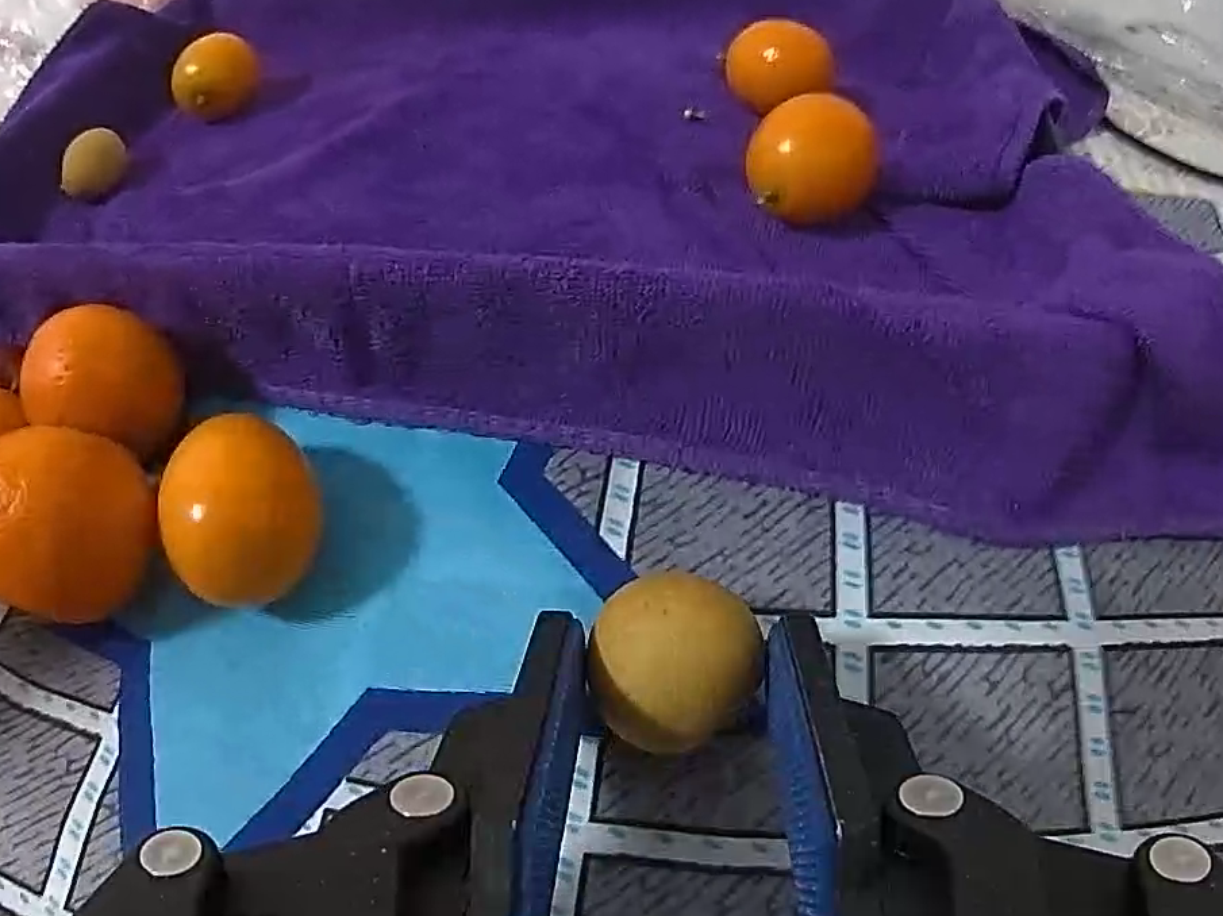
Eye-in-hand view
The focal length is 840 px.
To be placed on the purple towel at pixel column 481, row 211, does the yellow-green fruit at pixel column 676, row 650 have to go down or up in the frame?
up

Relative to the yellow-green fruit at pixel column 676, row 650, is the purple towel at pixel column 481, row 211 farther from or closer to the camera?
farther

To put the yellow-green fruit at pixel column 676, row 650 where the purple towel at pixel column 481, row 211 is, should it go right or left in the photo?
left

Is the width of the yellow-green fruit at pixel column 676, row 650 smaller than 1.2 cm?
no

